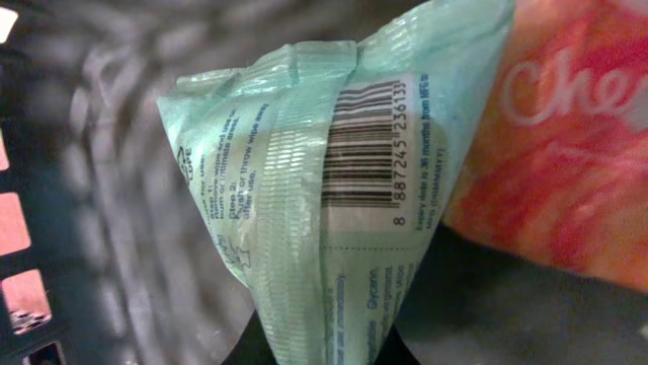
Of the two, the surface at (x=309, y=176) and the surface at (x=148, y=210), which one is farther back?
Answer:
The surface at (x=148, y=210) lies farther out.
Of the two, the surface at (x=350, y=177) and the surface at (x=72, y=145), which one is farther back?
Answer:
The surface at (x=72, y=145) lies farther out.
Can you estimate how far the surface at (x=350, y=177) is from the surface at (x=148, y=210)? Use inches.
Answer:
The distance is about 4 in.
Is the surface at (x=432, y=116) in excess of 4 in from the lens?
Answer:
nope
